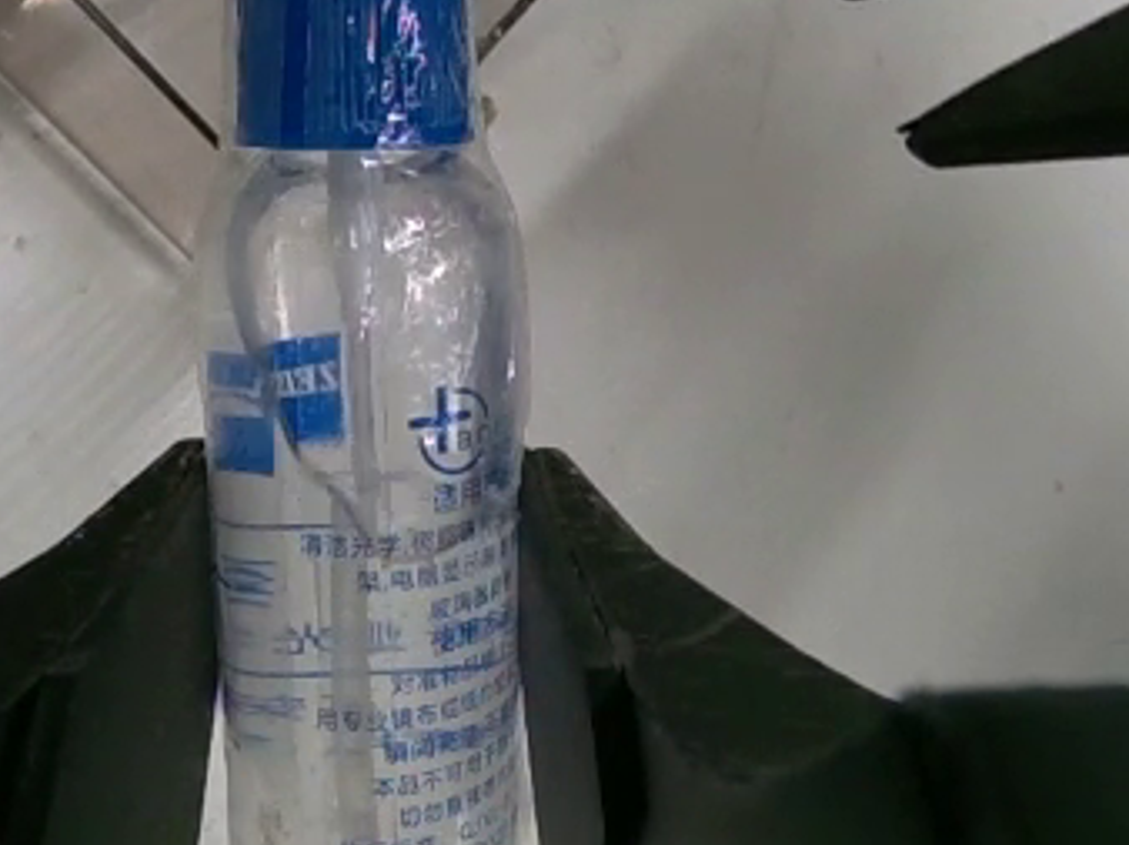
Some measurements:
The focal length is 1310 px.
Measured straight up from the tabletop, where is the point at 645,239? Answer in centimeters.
0.0

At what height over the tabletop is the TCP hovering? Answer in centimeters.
12.2

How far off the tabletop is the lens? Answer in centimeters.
26.1

